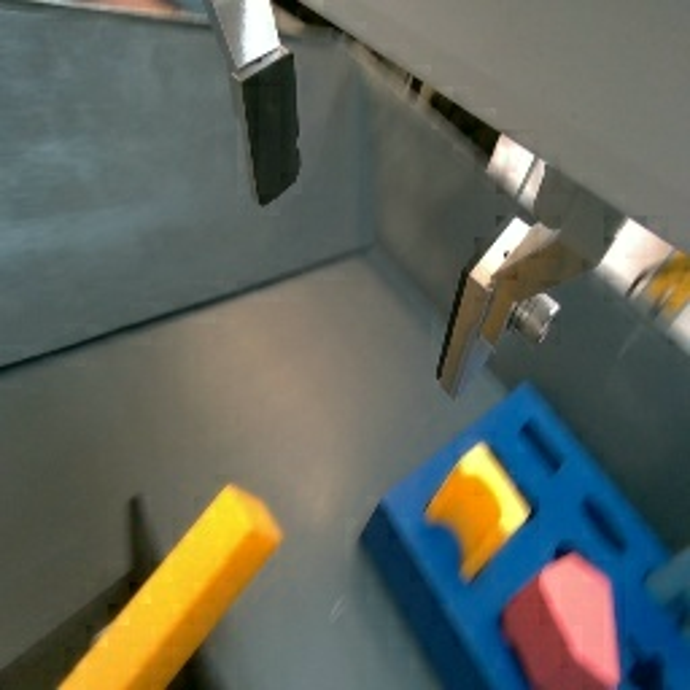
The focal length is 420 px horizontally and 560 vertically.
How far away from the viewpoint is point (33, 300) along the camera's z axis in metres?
0.333

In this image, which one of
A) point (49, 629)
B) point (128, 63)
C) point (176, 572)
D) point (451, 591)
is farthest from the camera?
point (128, 63)

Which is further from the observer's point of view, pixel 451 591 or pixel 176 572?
pixel 451 591

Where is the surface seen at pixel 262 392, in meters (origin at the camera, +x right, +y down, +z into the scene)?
(-0.070, 0.033, 0.396)

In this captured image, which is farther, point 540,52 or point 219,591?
point 219,591

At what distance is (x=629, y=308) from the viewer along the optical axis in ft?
1.414

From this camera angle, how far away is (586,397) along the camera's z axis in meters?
0.461

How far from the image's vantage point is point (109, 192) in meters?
0.369

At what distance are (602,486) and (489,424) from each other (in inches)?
4.80

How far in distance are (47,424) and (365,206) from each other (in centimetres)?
42.4

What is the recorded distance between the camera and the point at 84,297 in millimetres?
357

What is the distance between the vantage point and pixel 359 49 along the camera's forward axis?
0.576 metres

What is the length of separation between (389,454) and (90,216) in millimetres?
312

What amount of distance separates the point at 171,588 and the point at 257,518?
41 millimetres

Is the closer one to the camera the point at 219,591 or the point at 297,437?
the point at 219,591

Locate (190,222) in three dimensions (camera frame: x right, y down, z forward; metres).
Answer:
(-0.147, -0.092, 0.418)

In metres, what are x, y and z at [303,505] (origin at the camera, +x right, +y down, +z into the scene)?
(-0.028, 0.099, 0.346)

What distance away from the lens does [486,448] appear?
0.381 metres

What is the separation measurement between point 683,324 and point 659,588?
9.11 inches

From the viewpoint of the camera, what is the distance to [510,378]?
1.665 feet

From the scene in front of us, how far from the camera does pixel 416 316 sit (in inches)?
21.28

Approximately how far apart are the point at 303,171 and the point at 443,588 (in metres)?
0.382

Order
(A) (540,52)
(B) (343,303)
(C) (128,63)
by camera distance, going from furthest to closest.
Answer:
(B) (343,303), (C) (128,63), (A) (540,52)
